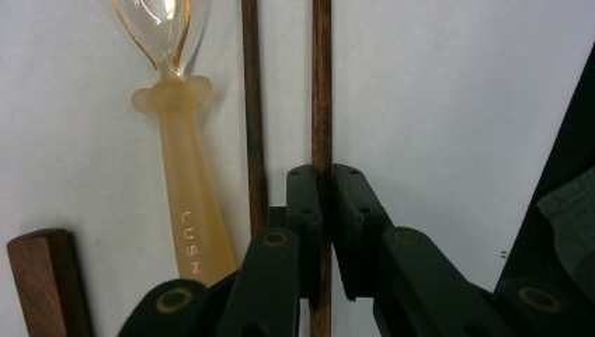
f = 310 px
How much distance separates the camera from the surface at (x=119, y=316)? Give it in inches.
4.4
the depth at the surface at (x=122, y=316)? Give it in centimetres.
11.2
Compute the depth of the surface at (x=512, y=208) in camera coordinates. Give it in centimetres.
11.4
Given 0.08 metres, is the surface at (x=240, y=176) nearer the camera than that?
No
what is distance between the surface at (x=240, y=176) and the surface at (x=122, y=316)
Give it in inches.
2.7
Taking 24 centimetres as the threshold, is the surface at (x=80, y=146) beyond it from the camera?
No
